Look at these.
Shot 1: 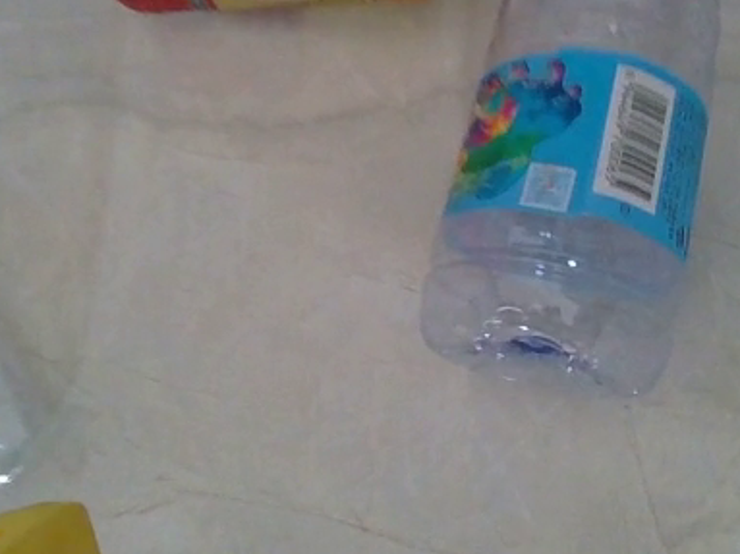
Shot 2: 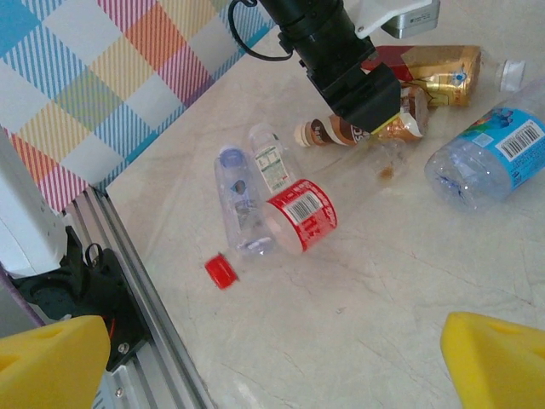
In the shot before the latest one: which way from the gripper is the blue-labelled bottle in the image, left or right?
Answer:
Right.
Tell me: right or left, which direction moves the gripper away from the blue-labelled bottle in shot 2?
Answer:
Left.
